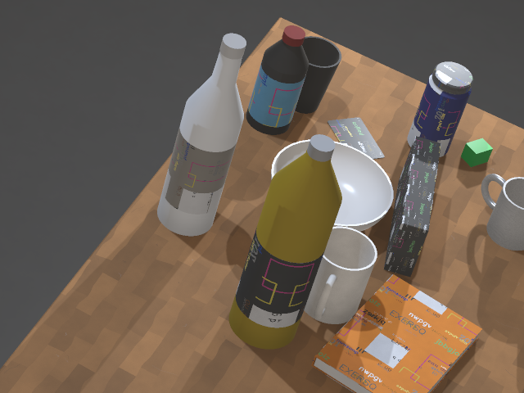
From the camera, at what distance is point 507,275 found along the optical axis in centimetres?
277.7

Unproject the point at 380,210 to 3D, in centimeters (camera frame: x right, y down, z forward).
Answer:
(16.0, 1.9, 277.1)

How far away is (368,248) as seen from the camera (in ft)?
8.597

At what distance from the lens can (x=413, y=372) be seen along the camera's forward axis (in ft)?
8.446

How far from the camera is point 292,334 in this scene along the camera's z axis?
2.579 metres

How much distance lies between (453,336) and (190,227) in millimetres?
370

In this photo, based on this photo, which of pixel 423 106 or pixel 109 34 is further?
pixel 109 34

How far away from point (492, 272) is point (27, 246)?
1402 millimetres

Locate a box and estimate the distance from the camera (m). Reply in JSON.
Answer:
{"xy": [413, 206], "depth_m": 2.700}

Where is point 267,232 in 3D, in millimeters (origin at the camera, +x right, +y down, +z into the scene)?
(6, 43, 2461)

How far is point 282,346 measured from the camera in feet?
8.463

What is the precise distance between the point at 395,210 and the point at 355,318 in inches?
8.89

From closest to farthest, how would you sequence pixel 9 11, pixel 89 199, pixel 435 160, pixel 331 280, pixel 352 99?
pixel 331 280, pixel 435 160, pixel 352 99, pixel 89 199, pixel 9 11

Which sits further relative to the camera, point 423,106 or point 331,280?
point 423,106

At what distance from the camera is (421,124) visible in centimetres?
288.8

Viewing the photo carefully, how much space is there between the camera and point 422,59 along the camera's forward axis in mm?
4680

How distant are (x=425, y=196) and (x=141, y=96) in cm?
171.7

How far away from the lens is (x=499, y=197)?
280.3 cm
